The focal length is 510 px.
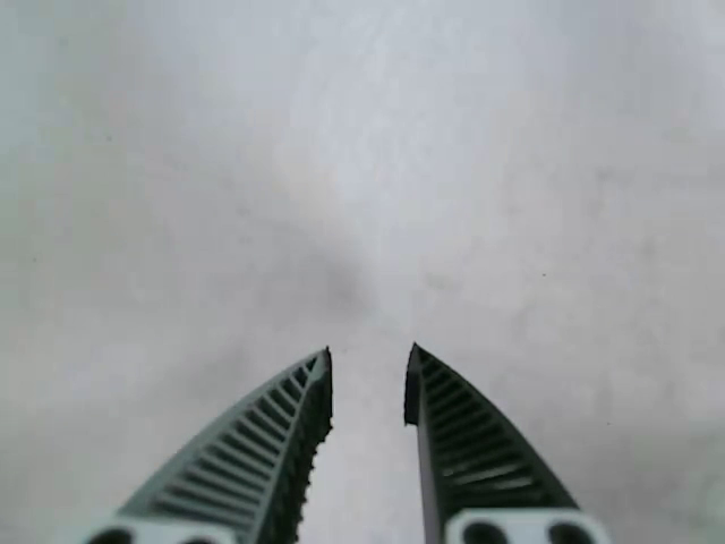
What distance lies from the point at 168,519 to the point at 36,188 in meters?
0.125

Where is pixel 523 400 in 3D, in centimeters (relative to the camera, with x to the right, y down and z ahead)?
(4.9, 3.9, 15.9)

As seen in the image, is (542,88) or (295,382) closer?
(295,382)

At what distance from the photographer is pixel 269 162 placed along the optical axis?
0.160m

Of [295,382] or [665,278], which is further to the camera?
[665,278]

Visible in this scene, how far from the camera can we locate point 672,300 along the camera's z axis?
161 mm

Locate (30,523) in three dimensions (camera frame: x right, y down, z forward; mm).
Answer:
(-102, 75, 155)

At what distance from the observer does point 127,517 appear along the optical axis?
7.9cm

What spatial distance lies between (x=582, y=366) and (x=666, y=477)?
43 mm

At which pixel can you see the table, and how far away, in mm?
(510, 170), 161 mm

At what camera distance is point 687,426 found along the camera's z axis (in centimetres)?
15.9

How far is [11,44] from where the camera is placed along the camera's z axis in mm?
160

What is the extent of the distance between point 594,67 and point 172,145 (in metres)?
0.135

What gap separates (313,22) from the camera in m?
0.162

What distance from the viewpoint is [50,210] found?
0.159 meters

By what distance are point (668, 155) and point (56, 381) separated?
0.203 meters

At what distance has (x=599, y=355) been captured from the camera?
0.524 feet
